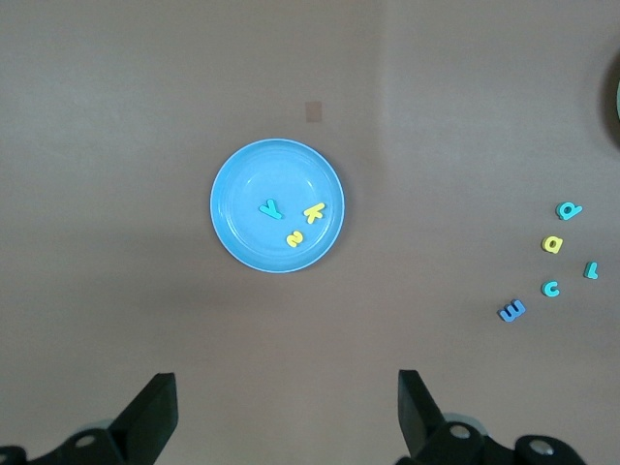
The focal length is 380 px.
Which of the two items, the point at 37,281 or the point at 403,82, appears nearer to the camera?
the point at 403,82

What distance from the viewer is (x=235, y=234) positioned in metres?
0.573

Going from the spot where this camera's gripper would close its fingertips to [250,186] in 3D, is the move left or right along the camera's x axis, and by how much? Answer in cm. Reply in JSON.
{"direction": "left", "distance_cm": 8.4}

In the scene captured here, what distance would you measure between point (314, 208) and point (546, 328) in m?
0.425

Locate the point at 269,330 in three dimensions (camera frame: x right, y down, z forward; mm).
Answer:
(-70, 153, 609)

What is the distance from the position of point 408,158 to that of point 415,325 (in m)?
0.266

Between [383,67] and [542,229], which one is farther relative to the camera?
[542,229]

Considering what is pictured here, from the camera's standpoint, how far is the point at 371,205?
22.67 inches

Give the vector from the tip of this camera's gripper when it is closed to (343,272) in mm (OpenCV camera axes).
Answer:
(58, -6, 429)

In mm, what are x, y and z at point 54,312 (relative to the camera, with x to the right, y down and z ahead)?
(-421, 123, 607)

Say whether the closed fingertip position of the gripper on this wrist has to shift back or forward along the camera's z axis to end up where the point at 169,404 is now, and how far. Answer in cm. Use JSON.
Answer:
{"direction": "back", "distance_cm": 2.1}

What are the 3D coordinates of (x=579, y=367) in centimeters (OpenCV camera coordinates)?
(44.1, 21.6, 61.5)

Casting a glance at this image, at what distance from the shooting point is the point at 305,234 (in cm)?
57.6

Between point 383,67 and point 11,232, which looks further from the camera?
point 11,232

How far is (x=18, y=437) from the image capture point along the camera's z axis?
642mm

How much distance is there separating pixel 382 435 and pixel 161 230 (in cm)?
50.1

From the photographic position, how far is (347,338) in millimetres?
610

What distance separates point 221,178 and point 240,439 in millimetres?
443

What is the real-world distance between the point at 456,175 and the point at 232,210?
34.3 cm

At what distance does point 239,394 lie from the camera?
0.627 metres

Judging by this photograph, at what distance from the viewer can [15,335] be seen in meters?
0.613

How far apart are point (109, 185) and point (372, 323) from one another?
46.4 cm

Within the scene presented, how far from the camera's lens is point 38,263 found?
59.4 centimetres

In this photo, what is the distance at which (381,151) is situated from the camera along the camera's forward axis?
22.15 inches

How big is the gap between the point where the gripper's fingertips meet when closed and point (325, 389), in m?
0.500
